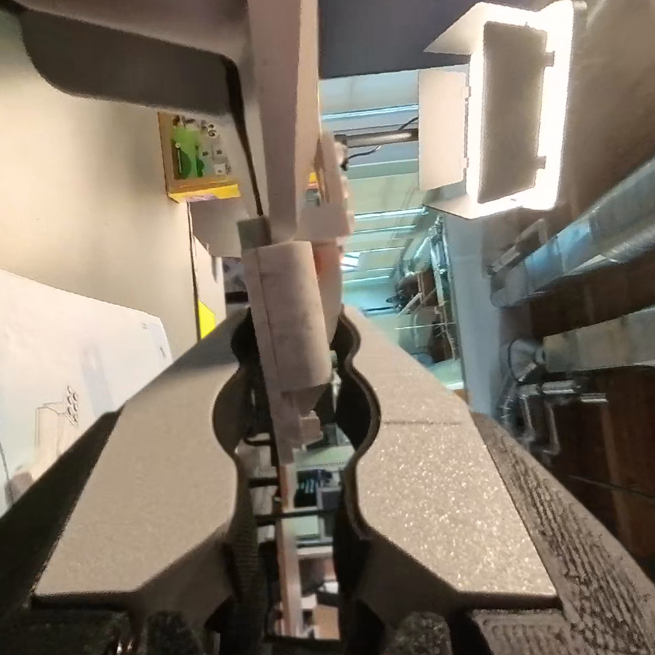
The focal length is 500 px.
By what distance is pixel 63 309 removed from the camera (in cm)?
22.4

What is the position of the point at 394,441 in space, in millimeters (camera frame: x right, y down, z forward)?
(11, 21, 87)

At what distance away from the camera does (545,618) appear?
2.39 inches

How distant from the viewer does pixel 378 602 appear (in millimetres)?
74

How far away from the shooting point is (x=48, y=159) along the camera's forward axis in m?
0.240

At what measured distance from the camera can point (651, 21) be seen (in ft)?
10.672

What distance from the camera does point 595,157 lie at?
392.5 centimetres

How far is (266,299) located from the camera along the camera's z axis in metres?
0.108

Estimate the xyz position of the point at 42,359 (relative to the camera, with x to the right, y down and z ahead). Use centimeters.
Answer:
(-11.7, 1.4, 19.4)

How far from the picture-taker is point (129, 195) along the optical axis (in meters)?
0.347

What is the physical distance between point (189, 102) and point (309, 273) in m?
0.057

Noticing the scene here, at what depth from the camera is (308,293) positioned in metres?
0.109

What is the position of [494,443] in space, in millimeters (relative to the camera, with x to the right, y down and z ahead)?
(29, 21, 88)
